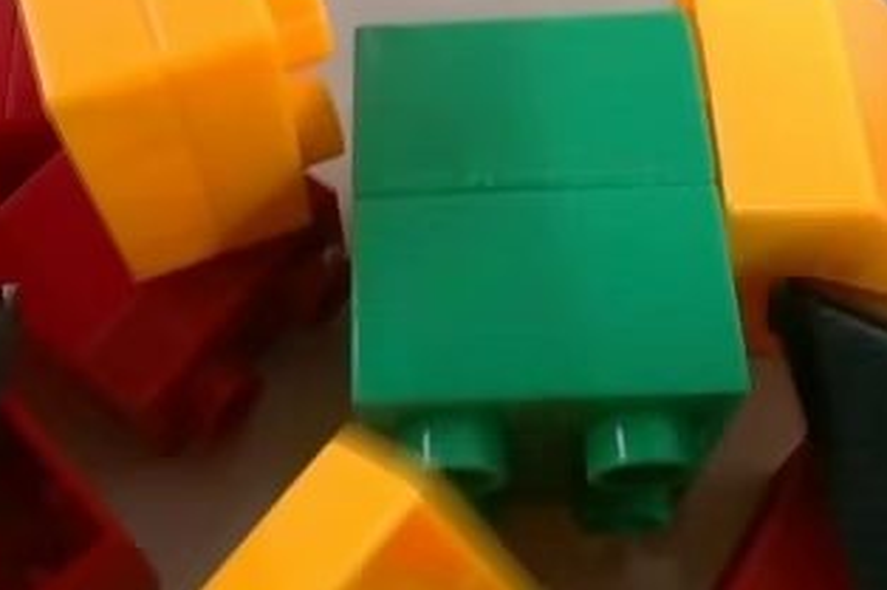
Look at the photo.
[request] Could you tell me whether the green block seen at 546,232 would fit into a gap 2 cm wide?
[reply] No
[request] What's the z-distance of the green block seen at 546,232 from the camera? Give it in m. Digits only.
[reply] 0.095
